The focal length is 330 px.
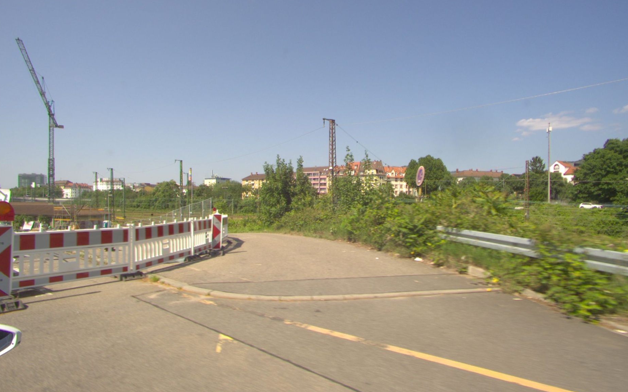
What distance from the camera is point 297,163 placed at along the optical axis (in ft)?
80.9

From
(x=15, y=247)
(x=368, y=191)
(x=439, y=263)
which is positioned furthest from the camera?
(x=368, y=191)

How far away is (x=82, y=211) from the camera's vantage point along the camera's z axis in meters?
70.0

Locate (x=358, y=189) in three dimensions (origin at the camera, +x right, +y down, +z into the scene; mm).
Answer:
(2318, -341, 17311)

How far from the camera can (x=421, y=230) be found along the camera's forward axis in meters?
8.68

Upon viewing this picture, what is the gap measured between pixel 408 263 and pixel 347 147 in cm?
1017

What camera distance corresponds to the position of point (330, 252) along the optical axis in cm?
994

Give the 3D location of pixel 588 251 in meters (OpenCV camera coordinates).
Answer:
(4.11, 0.80, 4.94)

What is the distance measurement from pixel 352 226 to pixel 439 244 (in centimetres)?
479

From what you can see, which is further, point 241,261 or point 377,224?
point 377,224

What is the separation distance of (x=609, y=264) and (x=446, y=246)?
313cm

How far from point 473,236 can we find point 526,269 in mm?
1685

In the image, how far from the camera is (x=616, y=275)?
452 centimetres

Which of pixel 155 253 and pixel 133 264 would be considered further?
pixel 155 253

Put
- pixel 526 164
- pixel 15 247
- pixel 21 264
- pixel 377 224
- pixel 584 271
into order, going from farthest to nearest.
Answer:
pixel 526 164
pixel 377 224
pixel 21 264
pixel 15 247
pixel 584 271

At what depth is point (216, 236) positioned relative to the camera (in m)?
9.98

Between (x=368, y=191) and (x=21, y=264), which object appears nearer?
(x=21, y=264)

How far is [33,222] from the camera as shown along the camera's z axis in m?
73.6

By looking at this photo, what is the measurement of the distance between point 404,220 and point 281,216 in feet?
51.9

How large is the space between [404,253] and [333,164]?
26.5m

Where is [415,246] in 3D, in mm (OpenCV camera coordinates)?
(2656, 1274, 8677)

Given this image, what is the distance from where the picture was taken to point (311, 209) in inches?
797

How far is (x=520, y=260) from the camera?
5941 mm
